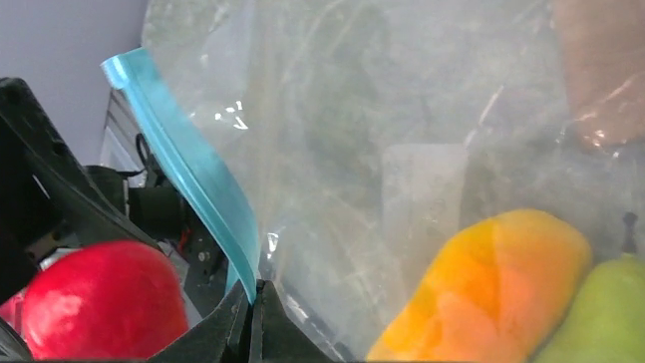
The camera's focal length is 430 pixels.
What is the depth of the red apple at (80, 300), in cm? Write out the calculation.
Real size ≈ 6.3 cm
Edge pixels: (24, 301), (183, 299)
Size in pixels = sqrt((183 - 24)^2 + (301 - 299)^2) = 159 px
Distance = focal length * real size / size in pixels = 430 * 6.3 / 159 = 17.0 cm
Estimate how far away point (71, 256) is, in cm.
18.1
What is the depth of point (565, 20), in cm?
21.2
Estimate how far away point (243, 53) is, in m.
0.432
